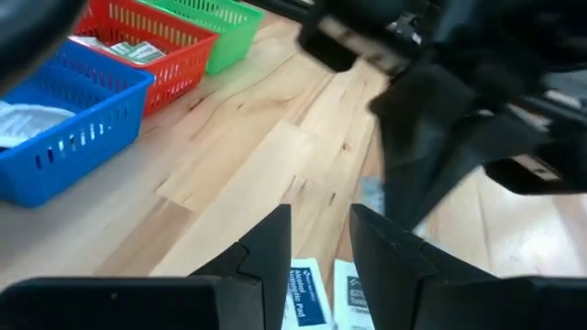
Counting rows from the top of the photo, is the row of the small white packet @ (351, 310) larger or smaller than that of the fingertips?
Larger.
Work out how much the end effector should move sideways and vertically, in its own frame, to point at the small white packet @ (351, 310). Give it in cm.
Right by 2.5 centimeters and down by 9.0 centimeters.
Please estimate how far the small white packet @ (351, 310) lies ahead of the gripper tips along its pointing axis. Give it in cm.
4.6 centimeters.
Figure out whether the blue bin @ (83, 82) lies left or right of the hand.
Left.
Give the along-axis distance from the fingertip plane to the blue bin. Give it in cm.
14.8 centimeters.
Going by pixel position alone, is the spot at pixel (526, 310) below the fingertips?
Yes.
